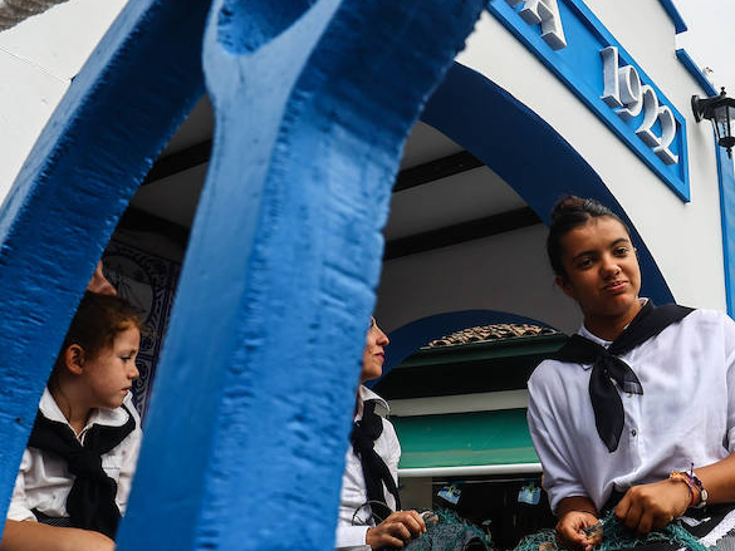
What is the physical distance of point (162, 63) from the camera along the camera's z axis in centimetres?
52

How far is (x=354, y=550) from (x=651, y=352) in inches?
36.8

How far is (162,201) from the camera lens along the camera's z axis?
4.23 m

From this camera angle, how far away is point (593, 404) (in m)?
1.57

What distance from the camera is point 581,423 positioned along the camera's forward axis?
1.64m

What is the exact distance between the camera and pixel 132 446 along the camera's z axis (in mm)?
1833

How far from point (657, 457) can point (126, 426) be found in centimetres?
108

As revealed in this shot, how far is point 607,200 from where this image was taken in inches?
132

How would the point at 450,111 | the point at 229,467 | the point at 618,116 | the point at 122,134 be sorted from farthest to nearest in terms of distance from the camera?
the point at 618,116 → the point at 450,111 → the point at 122,134 → the point at 229,467

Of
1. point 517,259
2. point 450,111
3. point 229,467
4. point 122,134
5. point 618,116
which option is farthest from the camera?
point 517,259

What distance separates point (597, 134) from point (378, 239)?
3187mm

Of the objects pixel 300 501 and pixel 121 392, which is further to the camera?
pixel 121 392

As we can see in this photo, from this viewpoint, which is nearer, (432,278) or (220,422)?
(220,422)

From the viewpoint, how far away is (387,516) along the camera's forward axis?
2.37 meters

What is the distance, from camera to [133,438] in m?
1.85

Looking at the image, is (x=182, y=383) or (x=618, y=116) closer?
(x=182, y=383)

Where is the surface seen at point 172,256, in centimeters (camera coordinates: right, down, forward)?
(-98, -10, 450)

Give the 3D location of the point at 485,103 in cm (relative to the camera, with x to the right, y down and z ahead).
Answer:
(41, -59, 288)

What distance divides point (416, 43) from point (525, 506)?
299 inches

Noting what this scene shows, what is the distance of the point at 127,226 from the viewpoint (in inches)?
168

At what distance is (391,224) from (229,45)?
402cm

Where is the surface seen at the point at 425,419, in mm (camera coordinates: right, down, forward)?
(519, 1260, 7331)

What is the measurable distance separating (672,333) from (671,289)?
2.15m
